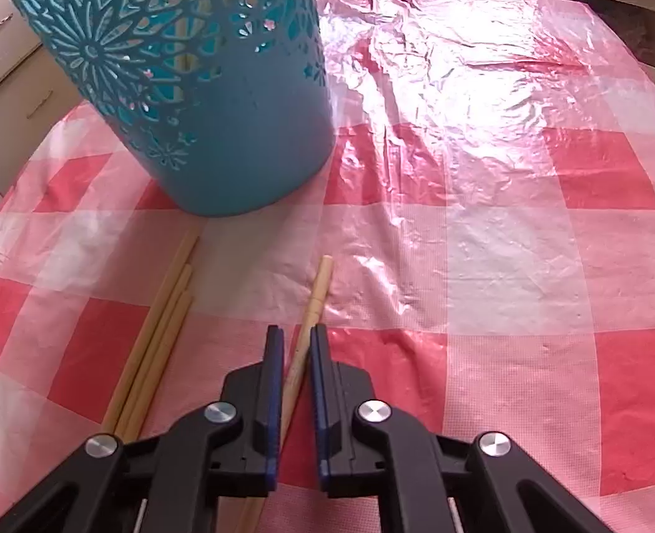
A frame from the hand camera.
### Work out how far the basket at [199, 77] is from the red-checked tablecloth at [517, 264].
13.1 centimetres or so.

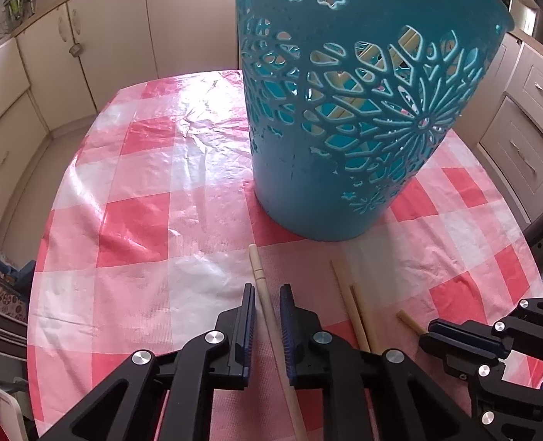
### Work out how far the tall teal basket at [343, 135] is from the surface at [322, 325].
9.7 centimetres or so.

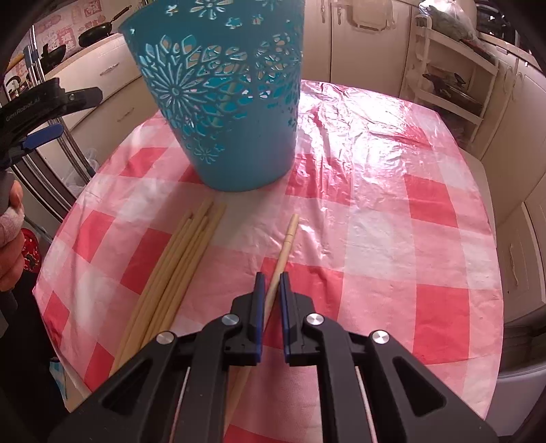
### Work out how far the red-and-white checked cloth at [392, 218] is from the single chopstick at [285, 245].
8.8 centimetres or so.

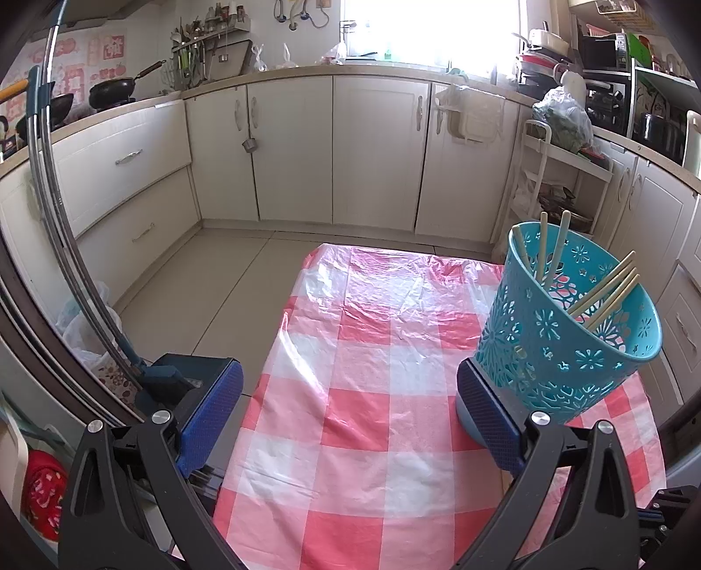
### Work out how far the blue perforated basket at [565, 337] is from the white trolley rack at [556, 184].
113.3 centimetres or so.

